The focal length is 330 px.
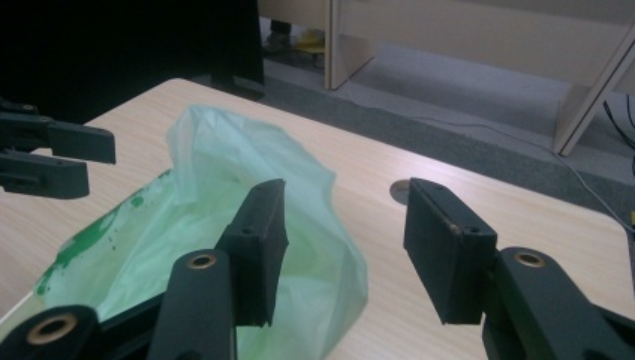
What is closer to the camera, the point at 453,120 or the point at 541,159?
the point at 541,159

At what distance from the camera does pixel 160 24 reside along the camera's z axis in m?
1.29

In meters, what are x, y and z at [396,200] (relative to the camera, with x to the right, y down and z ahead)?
(0.105, 0.026, 0.434)

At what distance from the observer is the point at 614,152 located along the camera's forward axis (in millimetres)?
1480

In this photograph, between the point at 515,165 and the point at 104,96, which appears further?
the point at 515,165

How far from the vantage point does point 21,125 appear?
8.35 inches

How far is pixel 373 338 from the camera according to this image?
1.004 feet

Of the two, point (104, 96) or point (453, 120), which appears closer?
point (104, 96)

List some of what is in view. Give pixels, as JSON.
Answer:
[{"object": "bag", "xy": [225, 164]}]

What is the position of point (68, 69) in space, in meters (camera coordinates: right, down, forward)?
(-0.811, -0.360, 1.050)

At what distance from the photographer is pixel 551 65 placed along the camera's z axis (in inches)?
51.58

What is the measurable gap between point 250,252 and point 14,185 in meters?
0.19

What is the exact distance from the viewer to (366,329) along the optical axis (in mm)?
313

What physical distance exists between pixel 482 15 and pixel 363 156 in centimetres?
120.6

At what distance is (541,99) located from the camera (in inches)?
73.17

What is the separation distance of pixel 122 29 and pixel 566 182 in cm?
185.7

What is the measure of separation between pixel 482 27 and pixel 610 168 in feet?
2.72

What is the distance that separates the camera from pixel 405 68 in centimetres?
214.7
